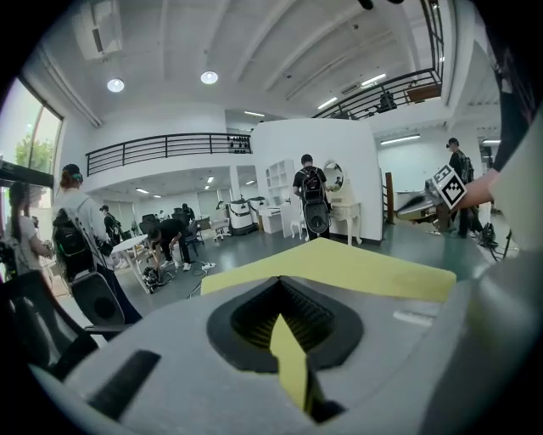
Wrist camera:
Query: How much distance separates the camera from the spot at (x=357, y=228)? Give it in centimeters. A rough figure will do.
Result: 208 cm
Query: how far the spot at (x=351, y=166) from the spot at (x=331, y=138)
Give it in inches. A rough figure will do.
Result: 26 in
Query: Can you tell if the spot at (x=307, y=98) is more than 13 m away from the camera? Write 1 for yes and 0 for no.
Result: 0
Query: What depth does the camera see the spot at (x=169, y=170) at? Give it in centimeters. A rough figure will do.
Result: 313 cm
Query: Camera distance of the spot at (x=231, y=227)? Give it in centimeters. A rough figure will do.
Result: 382 cm
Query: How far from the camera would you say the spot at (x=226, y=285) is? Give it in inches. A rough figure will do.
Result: 18 in
